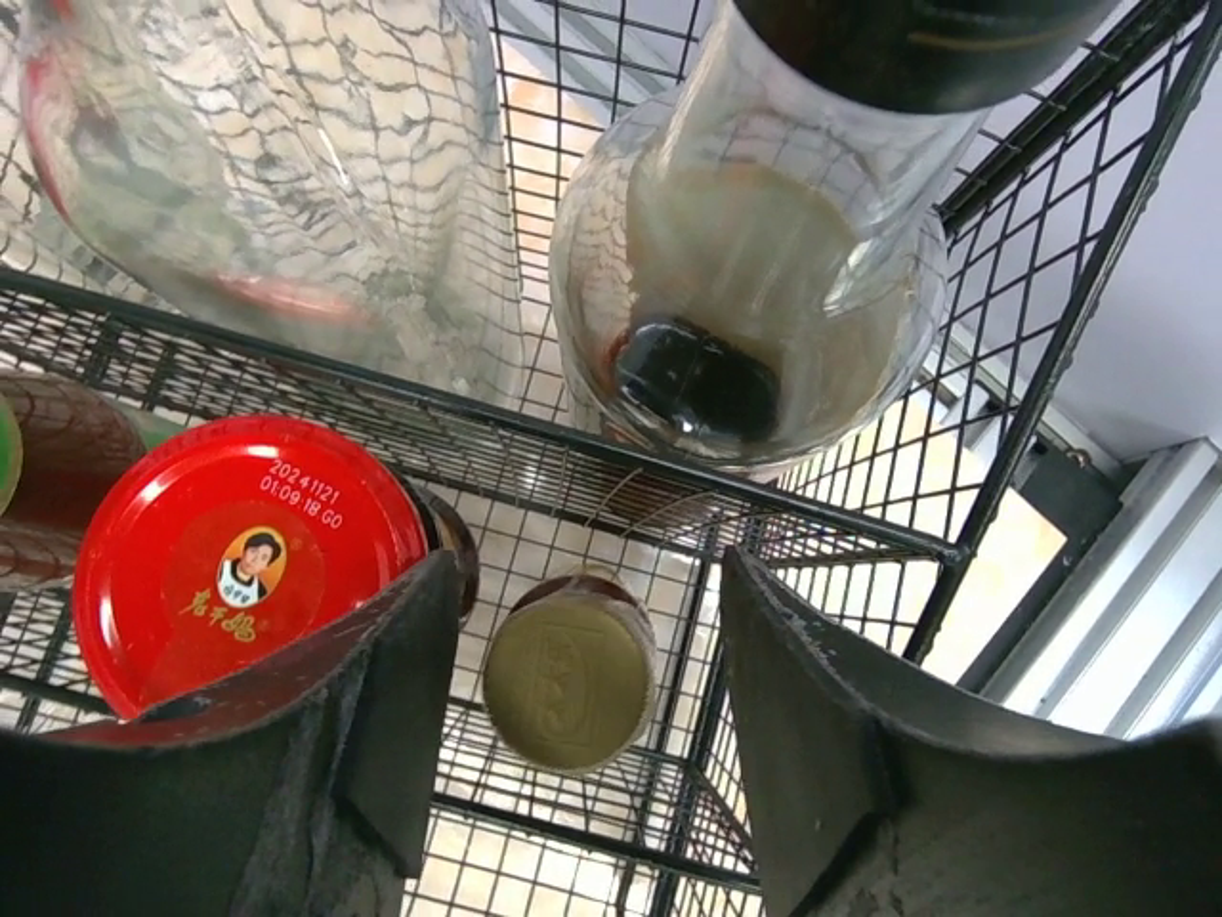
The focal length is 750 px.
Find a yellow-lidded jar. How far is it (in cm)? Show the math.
Position in the image: (569, 675)
Endpoints: (510, 611), (637, 738)
Size in the image = √((637 - 510)² + (738 - 611)²) = 180 px
Real size ≈ 3.1 cm
Depth = focal length × real size / size in the image = 750 × 3.1 / 180 = 12.9 cm
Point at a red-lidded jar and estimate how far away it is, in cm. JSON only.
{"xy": [239, 554], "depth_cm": 14.1}
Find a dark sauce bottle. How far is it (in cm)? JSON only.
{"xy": [755, 289], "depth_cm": 9.9}
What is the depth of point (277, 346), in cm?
12.2
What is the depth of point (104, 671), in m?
0.14
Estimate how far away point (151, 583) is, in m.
0.14
